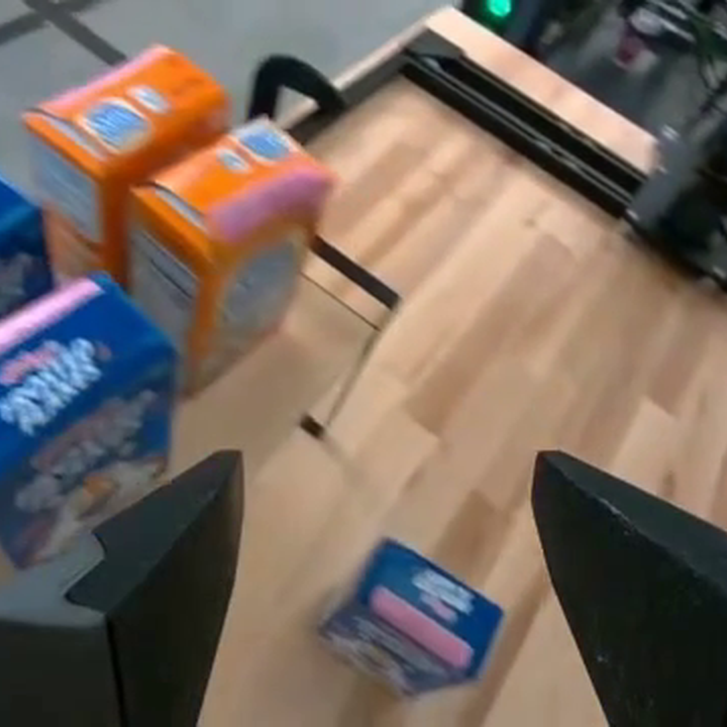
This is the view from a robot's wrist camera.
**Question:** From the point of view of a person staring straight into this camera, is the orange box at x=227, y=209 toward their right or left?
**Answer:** right

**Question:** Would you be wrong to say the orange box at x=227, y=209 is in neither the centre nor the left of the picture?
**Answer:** yes

